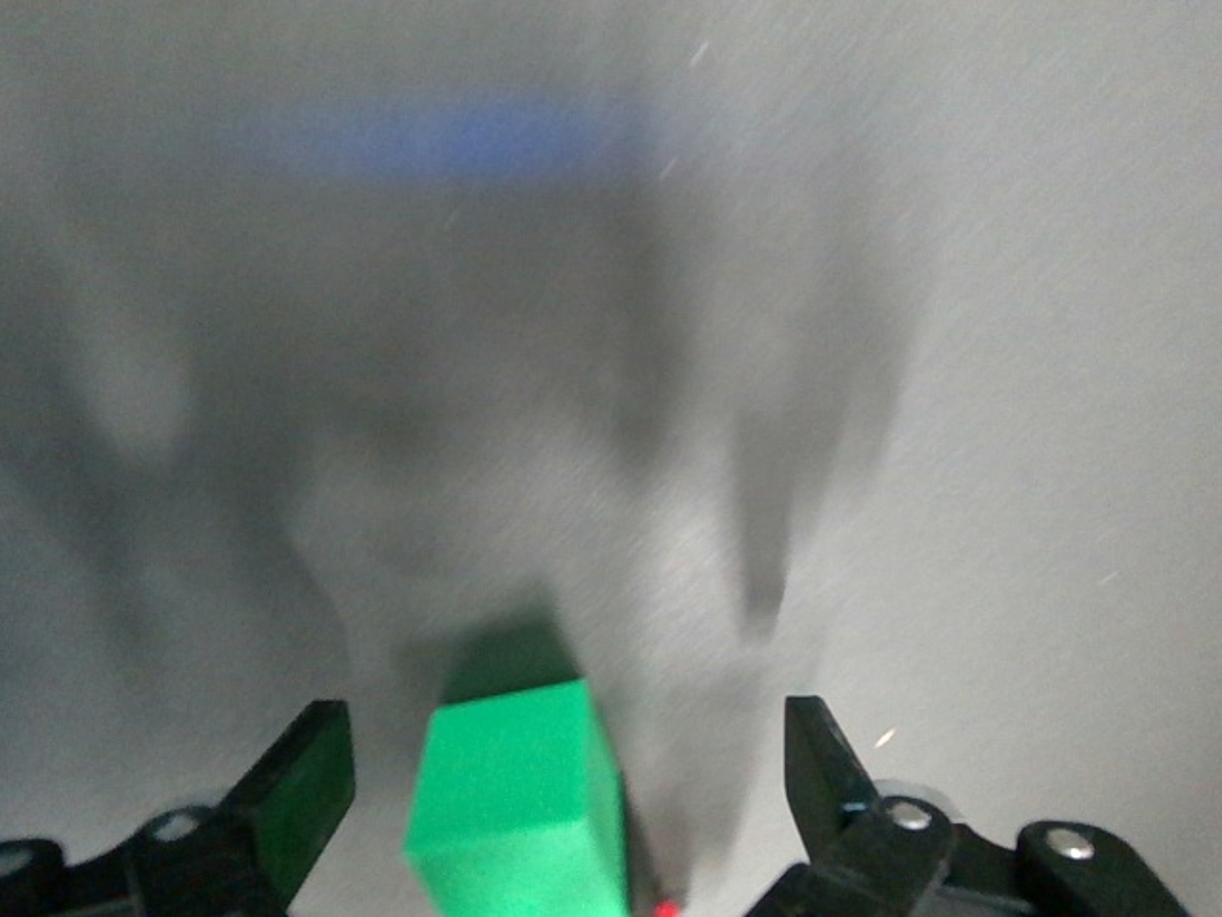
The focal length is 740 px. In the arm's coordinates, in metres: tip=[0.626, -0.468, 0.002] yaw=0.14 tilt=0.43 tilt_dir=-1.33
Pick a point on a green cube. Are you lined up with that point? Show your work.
Green cube: at (516, 830)
Spot straight below the gripper: (570, 746)
Error right in the image ≈ -0.009 m
Error up in the image ≈ 0.015 m (as if seen from straight overhead; perspective puts the point's pixel below the landing spot)
Image right, in the arm's axes = (cos(yaw), sin(yaw)) = (cos(0.14), sin(0.14)) = (0.990, 0.140)
Image up, in the arm's axes = (-sin(yaw), cos(yaw)) = (-0.140, 0.990)
Move = error right × image right + error up × image up = -0.009 × (0.990, 0.140) + 0.015 × (-0.140, 0.990) = (-0.011, 0.014) m
New position = tip + move = (0.626, -0.468) + (-0.011, 0.014) = (0.615, -0.454) m
Length of the move = √((-0.011)² + 0.014²) = 0.018 m
Lined up (within 0.02 m)? 0.018 < 0.02, so yes
